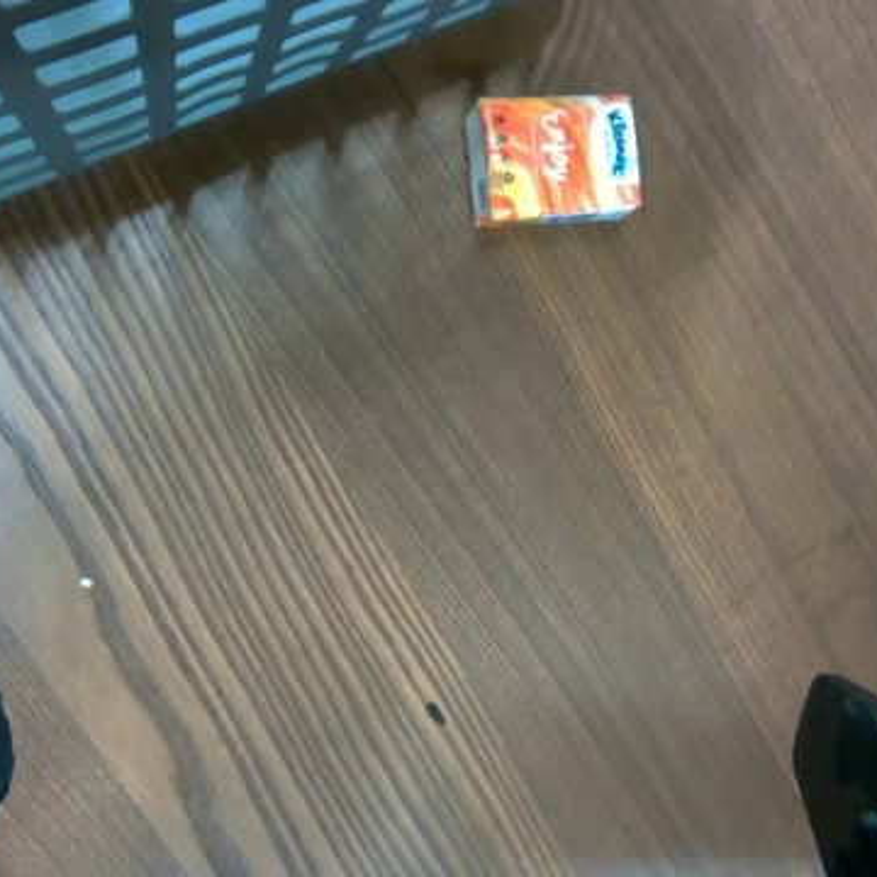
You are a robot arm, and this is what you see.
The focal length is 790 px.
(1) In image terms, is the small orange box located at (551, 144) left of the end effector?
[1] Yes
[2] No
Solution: [2] No
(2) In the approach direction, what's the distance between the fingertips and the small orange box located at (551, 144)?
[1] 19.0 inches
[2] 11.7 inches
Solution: [2] 11.7 inches
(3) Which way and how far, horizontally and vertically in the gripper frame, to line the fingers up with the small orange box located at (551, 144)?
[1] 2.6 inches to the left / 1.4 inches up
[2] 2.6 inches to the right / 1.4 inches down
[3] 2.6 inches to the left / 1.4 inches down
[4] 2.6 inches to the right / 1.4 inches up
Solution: [4] 2.6 inches to the right / 1.4 inches up
